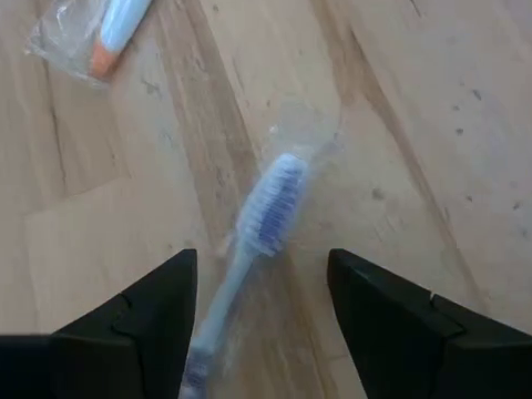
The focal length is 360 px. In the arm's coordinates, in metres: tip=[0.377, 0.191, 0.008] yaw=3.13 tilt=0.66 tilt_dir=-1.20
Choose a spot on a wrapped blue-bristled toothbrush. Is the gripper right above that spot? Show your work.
Wrapped blue-bristled toothbrush: pixel (262, 218)
Spot straight below the gripper: (266, 263)
Error right in the image: about -0.001 m
Error up in the image: about 0.014 m
Image right, in the arm's axes = (cos(yaw), sin(yaw)) = (cos(3.13), sin(3.13)) = (-1.000, 0.012)
Image up, in the arm's axes = (-sin(yaw), cos(yaw)) = (-0.012, -1.000)
Move = error right * image right + error up * image up = -0.001 * (-1.000, 0.012) + 0.014 * (-0.012, -1.000) = (0.001, -0.014) m
New position = tip + move = (0.377, 0.191) + (0.001, -0.014) = (0.378, 0.177) m
Length of the move = sqrt(0.001^2 + (-0.014)^2) = 0.014 m
Lined up (within 0.02 m)? 0.014 < 0.02, so yes
